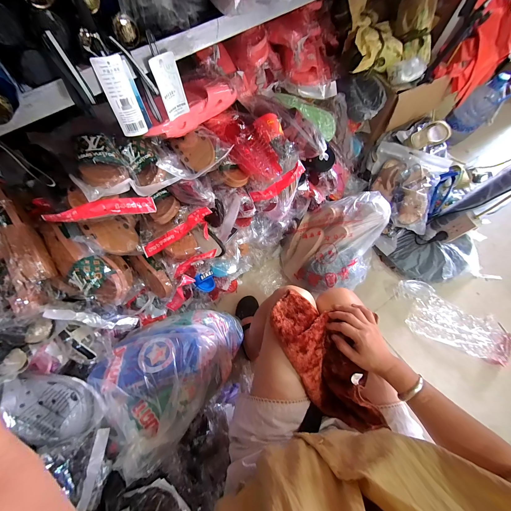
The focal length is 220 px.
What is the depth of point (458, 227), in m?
0.752
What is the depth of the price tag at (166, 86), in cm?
35.7
